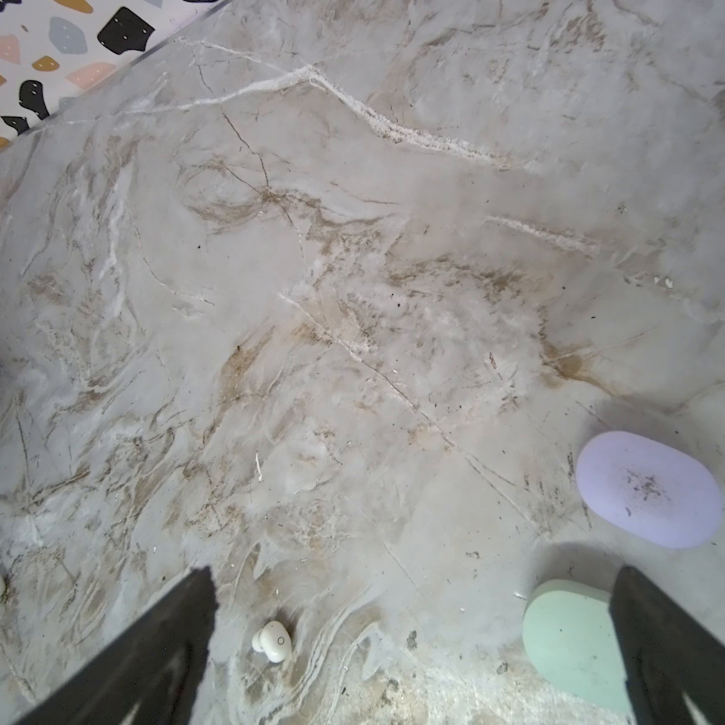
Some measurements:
### Can you tell me whether the mint case at pixel (571, 641) is within 6 centimeters of the gripper's fingertips in a straight line?
No

### So in this frame, is the lavender case at pixel (649, 487) off to the left or the right of the gripper?
Right

### Ignoring horizontal offset, is the mint case at pixel (571, 641) down or up from the lavender case at pixel (649, 487) in the frame?
Down

